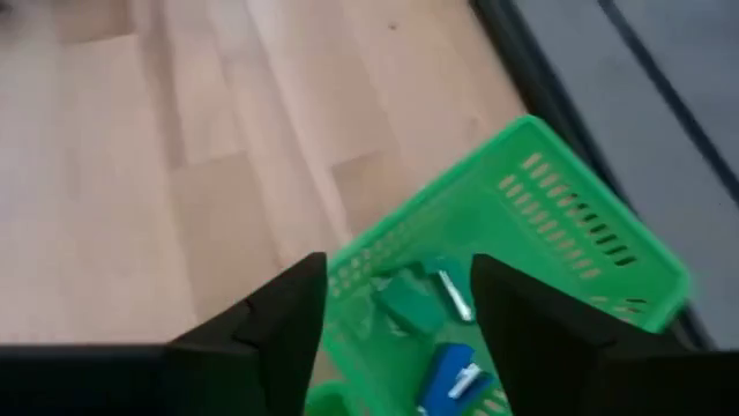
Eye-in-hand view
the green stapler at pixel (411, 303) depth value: 199 mm
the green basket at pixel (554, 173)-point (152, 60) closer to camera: the green basket at pixel (554, 173)
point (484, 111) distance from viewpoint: 257 mm
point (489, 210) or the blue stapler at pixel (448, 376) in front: the blue stapler at pixel (448, 376)
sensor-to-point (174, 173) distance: 221 mm
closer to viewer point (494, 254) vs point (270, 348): point (270, 348)
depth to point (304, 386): 84 mm
